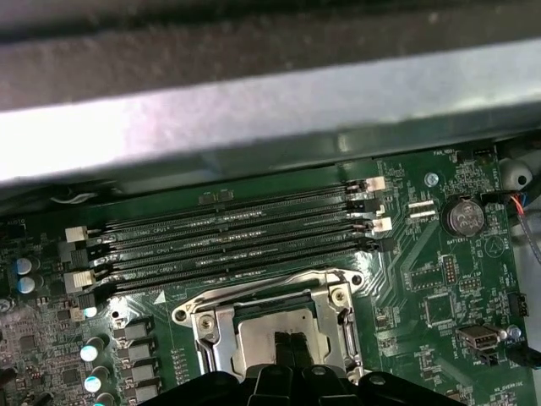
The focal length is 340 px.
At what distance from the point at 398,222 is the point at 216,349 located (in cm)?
11.7

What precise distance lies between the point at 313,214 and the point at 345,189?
0.072 ft

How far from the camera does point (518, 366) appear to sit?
19.2cm

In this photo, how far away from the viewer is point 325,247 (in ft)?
0.581

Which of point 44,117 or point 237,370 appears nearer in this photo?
point 44,117

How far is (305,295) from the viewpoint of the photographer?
0.566 feet

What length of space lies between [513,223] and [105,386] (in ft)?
0.824

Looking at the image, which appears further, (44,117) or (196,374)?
(196,374)

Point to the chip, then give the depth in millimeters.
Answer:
[266,325], 168 millimeters

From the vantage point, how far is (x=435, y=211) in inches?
7.34

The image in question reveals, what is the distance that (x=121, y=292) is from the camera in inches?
6.54

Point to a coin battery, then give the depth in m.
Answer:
(462,216), 0.182 m

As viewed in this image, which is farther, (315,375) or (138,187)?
(138,187)

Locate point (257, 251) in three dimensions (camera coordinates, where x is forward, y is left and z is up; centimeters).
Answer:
(17.4, 0.7, -2.3)

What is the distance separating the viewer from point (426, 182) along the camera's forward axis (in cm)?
18.5

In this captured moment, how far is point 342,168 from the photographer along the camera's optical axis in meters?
0.179

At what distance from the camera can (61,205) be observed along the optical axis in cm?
16.1

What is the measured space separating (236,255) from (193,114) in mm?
151

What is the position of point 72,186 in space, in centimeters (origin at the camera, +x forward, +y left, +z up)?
(14.0, 8.4, 0.9)
